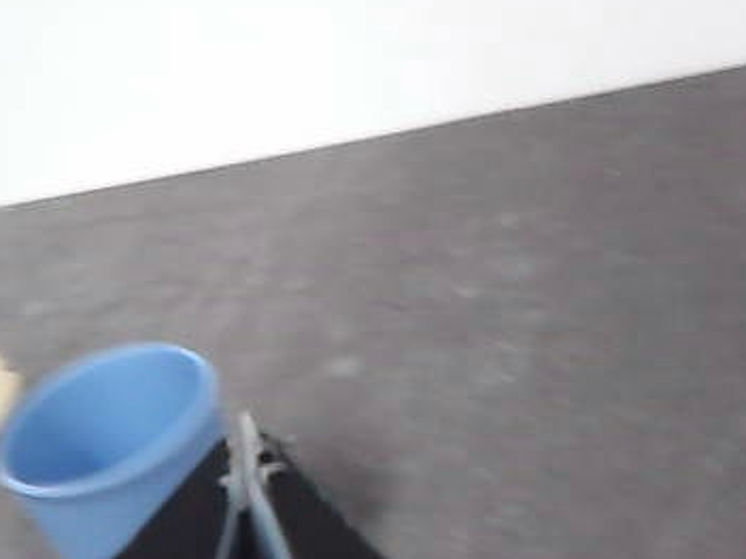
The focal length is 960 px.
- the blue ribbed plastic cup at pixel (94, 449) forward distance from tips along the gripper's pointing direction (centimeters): 21.9
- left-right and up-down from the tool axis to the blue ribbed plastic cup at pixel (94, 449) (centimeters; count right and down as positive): [-6.1, 13.1]
